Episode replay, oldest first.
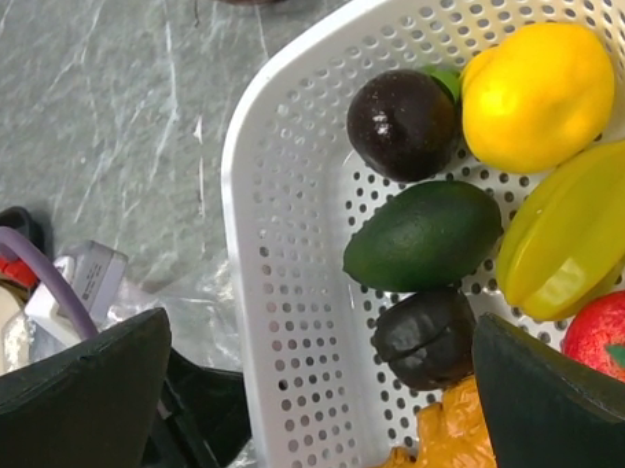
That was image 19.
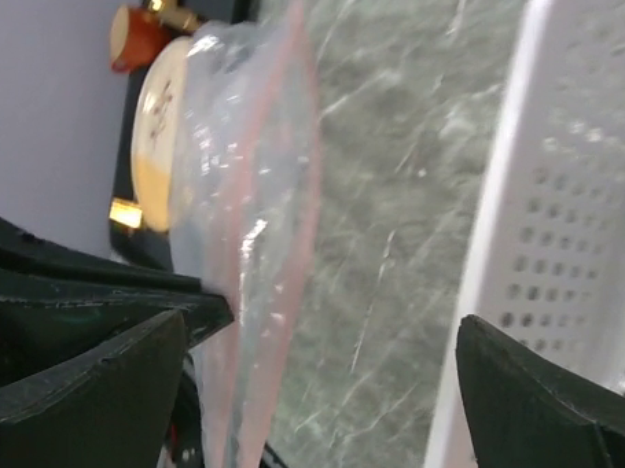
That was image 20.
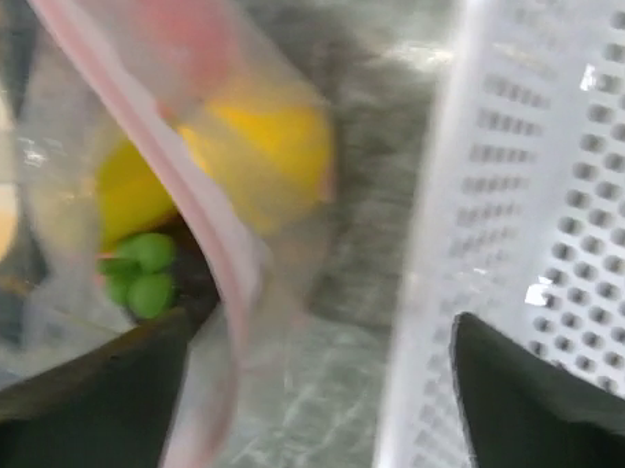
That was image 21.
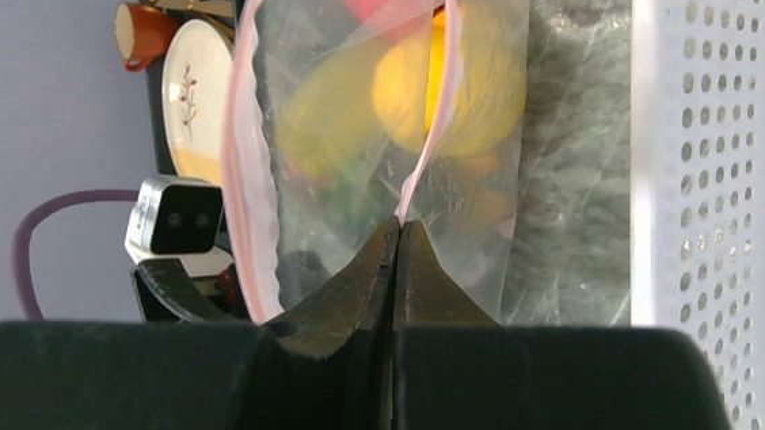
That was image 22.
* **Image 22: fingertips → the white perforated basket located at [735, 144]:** 140 millimeters
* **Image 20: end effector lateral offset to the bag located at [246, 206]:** 29 millimeters left
